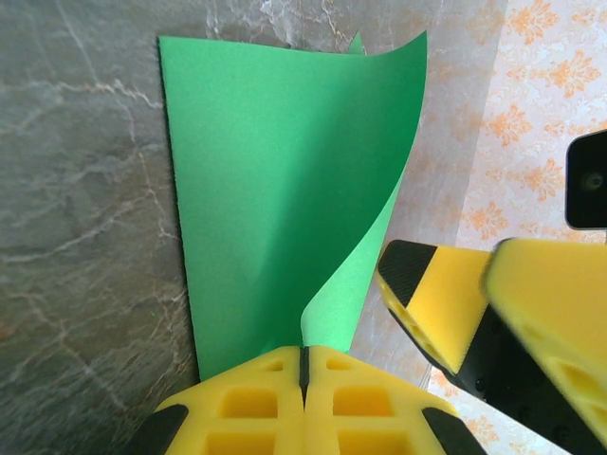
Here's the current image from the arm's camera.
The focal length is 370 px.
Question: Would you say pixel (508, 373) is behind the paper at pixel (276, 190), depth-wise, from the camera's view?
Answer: Yes.

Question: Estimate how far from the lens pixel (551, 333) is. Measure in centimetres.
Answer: 7.6 centimetres.

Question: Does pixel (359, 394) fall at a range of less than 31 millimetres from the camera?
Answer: No.

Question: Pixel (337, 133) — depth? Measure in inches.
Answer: 3.8 inches.

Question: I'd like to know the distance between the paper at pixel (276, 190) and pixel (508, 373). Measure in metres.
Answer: 0.139 metres.

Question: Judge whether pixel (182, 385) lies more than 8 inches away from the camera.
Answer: No.

